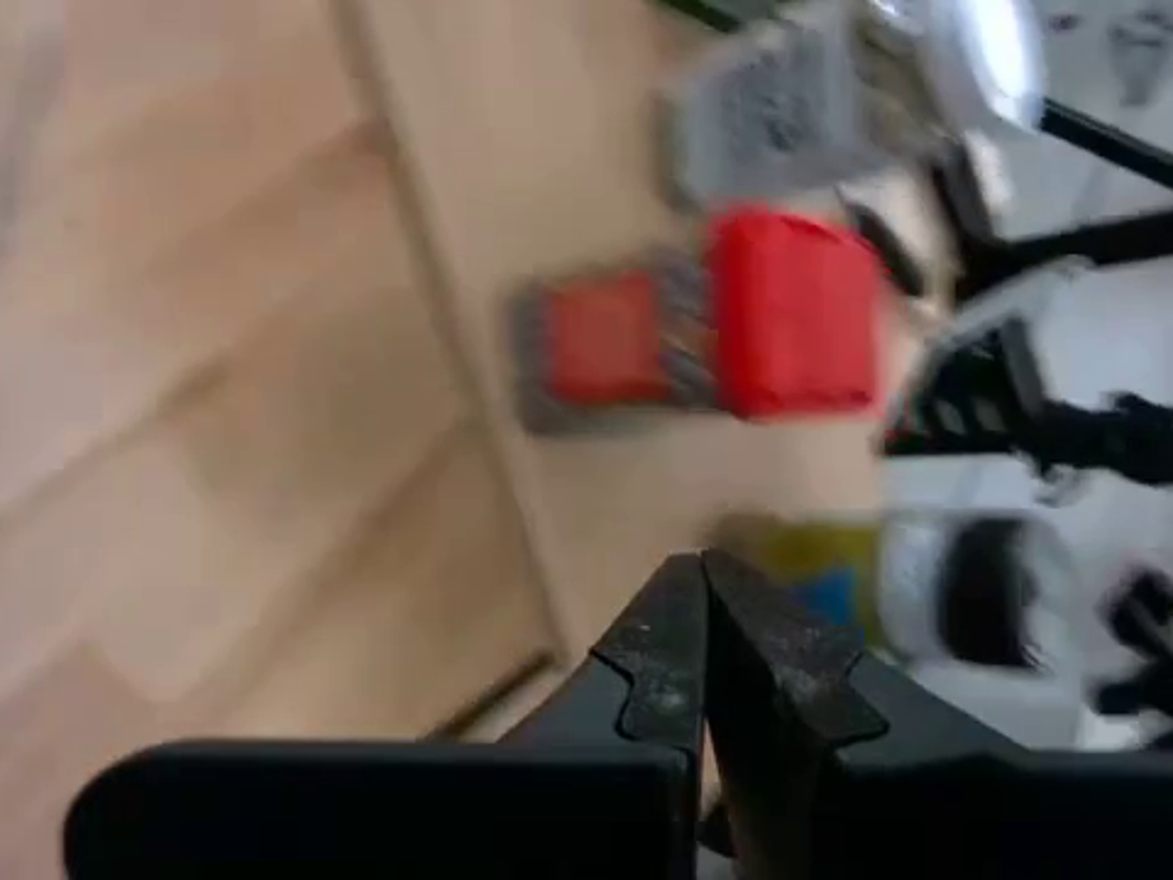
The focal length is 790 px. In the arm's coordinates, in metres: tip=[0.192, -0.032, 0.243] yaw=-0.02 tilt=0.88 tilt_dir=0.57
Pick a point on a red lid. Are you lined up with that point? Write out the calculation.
Red lid: pixel (775, 358)
Spot straight below the gripper: (158, 545)
Offset right in the picture ≈ 0.181 m
Offset up in the picture ≈ 0.074 m
Picture right, in the arm's axes = (cos(yaw), sin(yaw)) = (cos(-0.02), sin(-0.02)) = (1.000, -0.020)
Picture up, in the arm's axes = (-sin(yaw), cos(yaw)) = (0.020, 1.000)
Move = offset right × picture right + offset up × picture up = 0.181 × (1.000, -0.020) + 0.074 × (0.020, 1.000) = (0.182, 0.070) m
New position = tip + move = (0.192, -0.032) + (0.182, 0.070) = (0.374, 0.038) m
Length of the move = √(0.182² + 0.070²) = 0.195 m
Lined up (within 0.02 m)? 0.195 ≥ 0.02, so no
